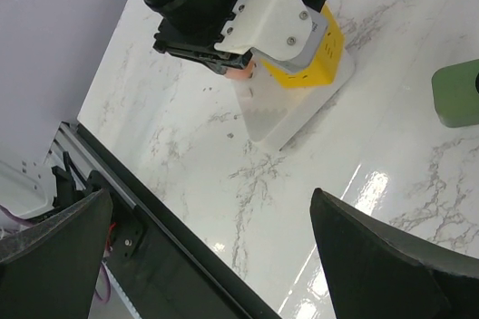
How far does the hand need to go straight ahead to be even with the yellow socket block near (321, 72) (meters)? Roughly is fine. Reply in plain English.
Along the gripper's pointing direction, the yellow socket block near (321, 72) lies ahead of the fingertips by 0.19 m.
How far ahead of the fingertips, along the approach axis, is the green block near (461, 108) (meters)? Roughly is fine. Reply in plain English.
The along-axis distance from the fingertips to the green block near (461, 108) works out to 0.13 m.
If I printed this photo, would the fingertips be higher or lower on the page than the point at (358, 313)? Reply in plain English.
The fingertips are higher in the photo.
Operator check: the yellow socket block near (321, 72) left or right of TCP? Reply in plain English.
The yellow socket block near (321, 72) lies to the gripper's right.
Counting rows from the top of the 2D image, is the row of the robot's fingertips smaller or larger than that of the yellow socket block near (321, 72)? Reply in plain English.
The row number is larger for the robot's fingertips.
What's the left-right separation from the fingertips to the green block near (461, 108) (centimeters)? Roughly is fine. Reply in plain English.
Seen from the wrist camera, the green block near (461, 108) is offset from the fingertips by 20 cm to the right.
